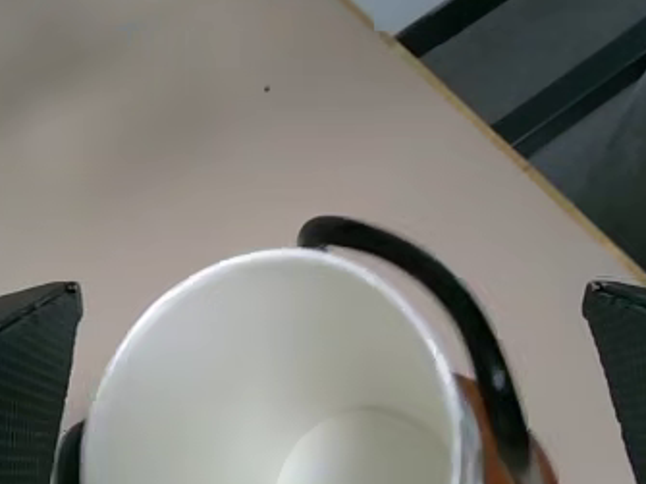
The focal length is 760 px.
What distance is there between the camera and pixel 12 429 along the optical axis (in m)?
0.076

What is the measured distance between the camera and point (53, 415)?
0.090 meters

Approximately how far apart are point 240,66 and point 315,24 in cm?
3.9

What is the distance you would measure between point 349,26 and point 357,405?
0.603ft

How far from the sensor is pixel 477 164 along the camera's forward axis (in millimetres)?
294

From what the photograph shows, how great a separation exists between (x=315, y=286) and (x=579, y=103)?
3.134ft

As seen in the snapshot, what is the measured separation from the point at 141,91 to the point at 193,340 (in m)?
0.215

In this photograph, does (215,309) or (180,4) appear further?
(180,4)

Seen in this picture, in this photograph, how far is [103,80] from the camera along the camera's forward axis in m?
0.365

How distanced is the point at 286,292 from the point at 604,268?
0.450ft

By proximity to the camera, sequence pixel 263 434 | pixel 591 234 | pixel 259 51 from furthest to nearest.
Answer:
pixel 259 51 > pixel 591 234 > pixel 263 434

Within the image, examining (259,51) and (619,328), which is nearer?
(619,328)

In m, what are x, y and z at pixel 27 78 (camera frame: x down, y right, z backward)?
(-0.085, -0.153, -0.382)

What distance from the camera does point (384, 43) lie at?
33.1 centimetres

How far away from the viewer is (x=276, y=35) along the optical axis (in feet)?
1.140

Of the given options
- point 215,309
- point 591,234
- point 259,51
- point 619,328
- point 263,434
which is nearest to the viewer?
point 619,328

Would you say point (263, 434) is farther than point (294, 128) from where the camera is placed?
No

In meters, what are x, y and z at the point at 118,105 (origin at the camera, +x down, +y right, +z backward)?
(-0.065, -0.097, -0.356)

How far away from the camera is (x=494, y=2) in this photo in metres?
1.125

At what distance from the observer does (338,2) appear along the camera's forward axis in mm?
347

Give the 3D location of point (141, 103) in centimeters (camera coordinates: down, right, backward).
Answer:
(-6.5, -8.5, -35.1)

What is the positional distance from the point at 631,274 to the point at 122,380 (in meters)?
0.175

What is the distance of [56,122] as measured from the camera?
0.362 metres
